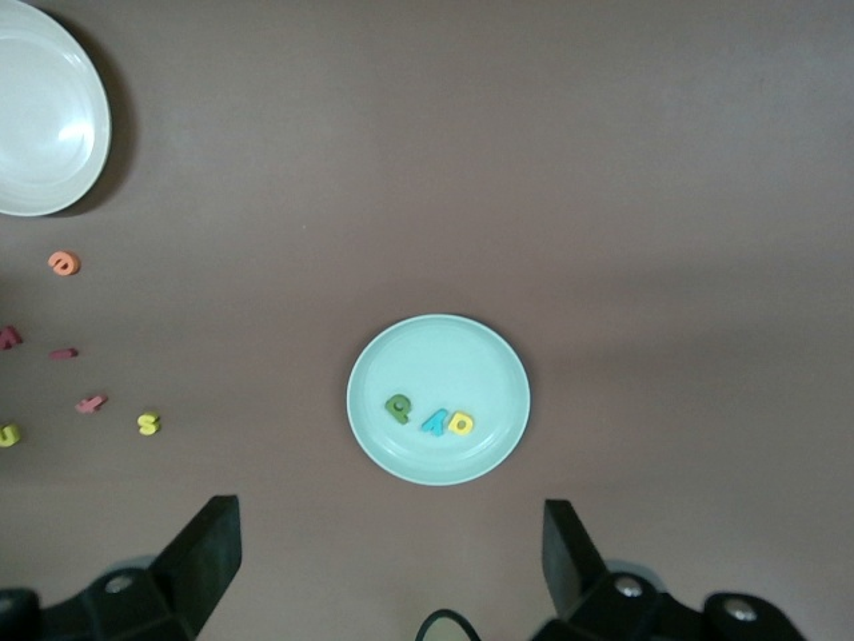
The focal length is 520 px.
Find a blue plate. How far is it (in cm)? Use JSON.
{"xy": [437, 390], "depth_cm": 57.7}
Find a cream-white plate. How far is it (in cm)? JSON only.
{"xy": [55, 110], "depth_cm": 51.5}
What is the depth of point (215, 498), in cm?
14.5
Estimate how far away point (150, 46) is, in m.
0.502
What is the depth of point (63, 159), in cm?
52.7
